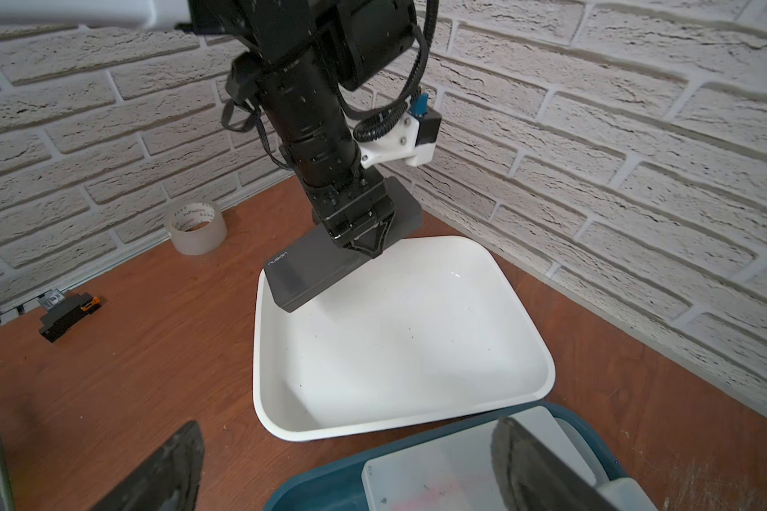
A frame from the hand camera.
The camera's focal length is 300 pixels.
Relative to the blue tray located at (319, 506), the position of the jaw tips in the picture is higher.
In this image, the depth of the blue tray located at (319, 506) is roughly 31.8 centimetres.
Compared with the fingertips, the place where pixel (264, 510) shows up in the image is lower.
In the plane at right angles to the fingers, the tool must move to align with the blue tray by 3.5 centimetres left and 26.6 centimetres down.
